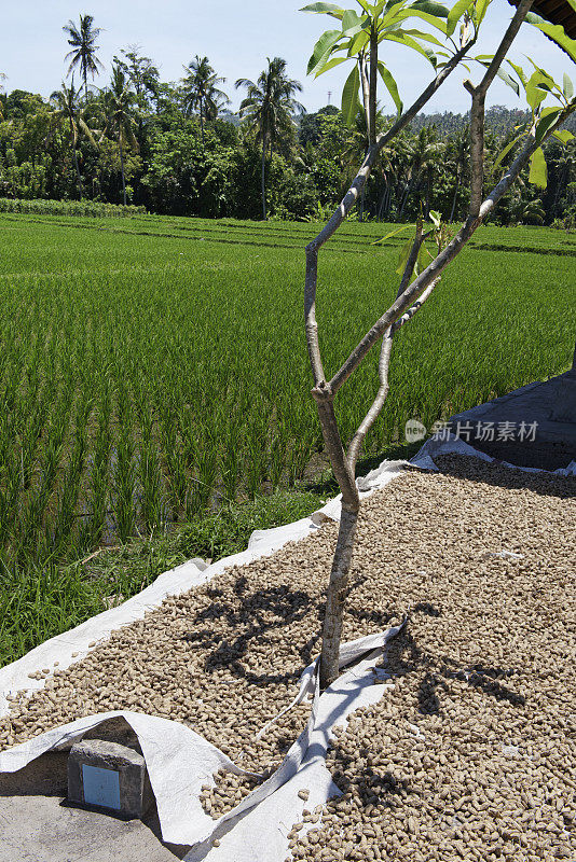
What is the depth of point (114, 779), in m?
1.645
